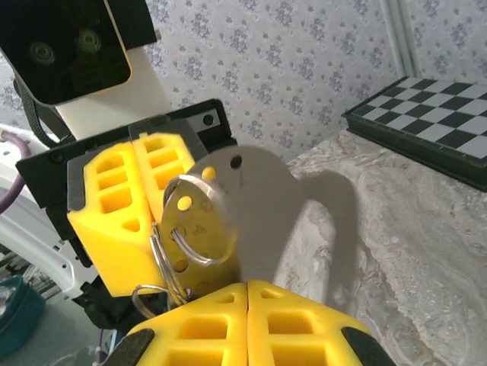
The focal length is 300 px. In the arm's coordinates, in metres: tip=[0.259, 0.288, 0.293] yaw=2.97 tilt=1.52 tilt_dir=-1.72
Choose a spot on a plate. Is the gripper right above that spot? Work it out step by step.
Plate: pixel (251, 207)
Going straight down, the gripper lands at: (247, 296)
Error right in the image ≈ 0.014 m
Error up in the image ≈ 0.008 m
Image right, in the arm's axes = (cos(yaw), sin(yaw)) = (cos(2.97), sin(2.97)) = (-0.985, 0.171)
Image up, in the arm's axes = (-sin(yaw), cos(yaw)) = (-0.171, -0.985)
Move = error right × image right + error up × image up = 0.014 × (-0.985, 0.171) + 0.008 × (-0.171, -0.985) = (-0.015, -0.005) m
Target = tip + move = (0.259, 0.288) + (-0.015, -0.005) = (0.244, 0.283) m
Distance to move = √((-0.015)² + (-0.005)²) = 0.016 m
Lined up (within 0.02 m)? 0.016 < 0.02, so yes
